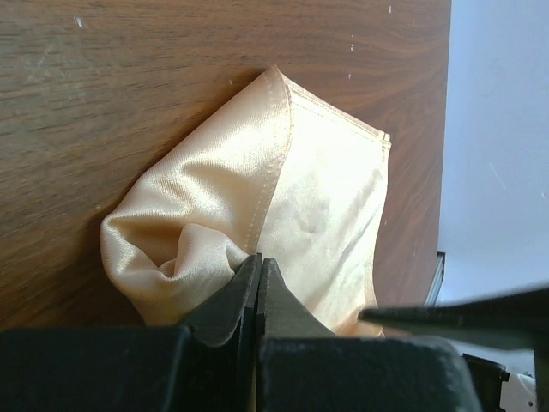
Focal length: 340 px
Need depth of the table located at (103,103) from the camera. Use cm.
=> 9.2 centimetres
Which is at a greater distance from the camera, the napkin located at (309,188) or the surface at (209,184)?
=> The napkin located at (309,188)
depth of the surface at (315,39)
Use cm.
=> 18.3 centimetres
What's the difference between how far the surface at (262,69) is and how far the surface at (170,233) is from the camera? Use cm.
=> 3.4 centimetres
Is distance camera to the surface at (227,238) smaller than 30 centimetres? Yes or no?
=> Yes
Find the distance between the surface at (262,69) and the surface at (170,233). Use cm.
=> 8.4 centimetres
What is the depth value of the surface at (358,170)? Use cm.
=> 24.6 centimetres
